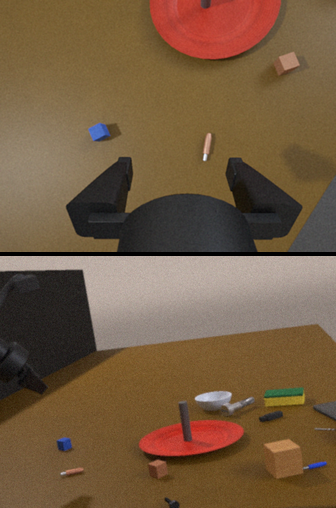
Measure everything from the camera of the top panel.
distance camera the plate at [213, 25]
351 mm
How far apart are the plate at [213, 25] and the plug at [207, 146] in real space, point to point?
199 mm
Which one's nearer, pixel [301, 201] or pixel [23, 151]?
pixel [301, 201]
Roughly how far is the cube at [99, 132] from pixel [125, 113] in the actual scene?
52 mm
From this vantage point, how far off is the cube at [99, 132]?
330 mm
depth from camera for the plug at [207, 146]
320 mm
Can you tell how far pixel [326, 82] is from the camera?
323 mm
